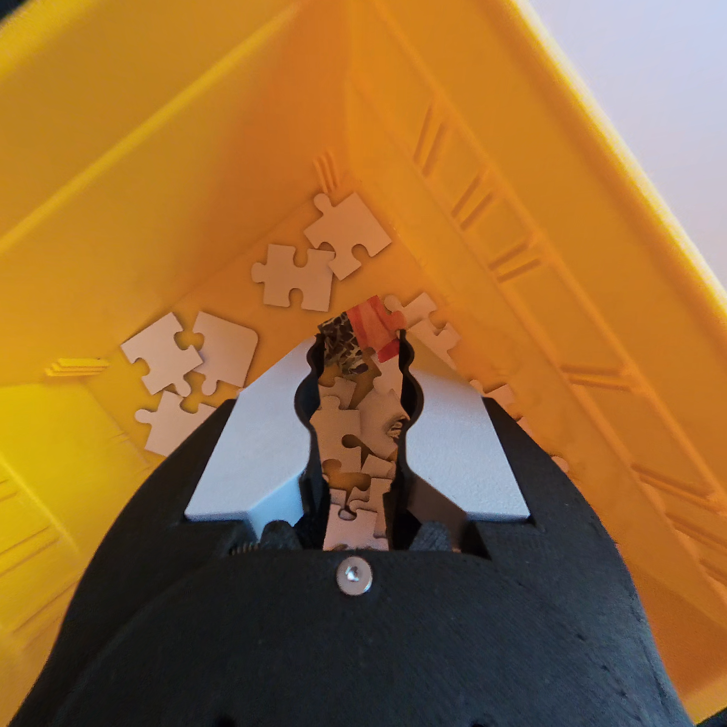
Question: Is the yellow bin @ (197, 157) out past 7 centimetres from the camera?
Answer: yes

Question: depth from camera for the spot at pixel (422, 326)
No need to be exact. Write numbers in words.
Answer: sixteen centimetres

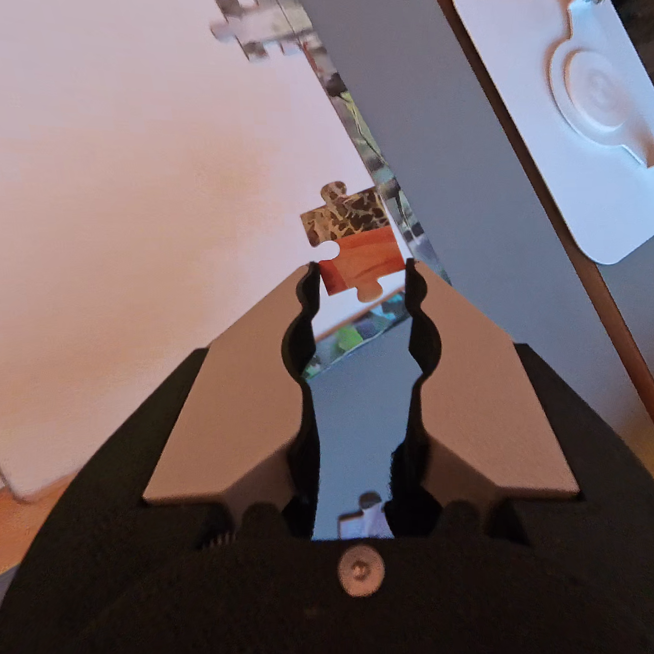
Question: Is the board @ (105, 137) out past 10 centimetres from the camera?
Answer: yes

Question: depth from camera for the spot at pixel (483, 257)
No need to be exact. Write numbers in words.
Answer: twenty-two centimetres

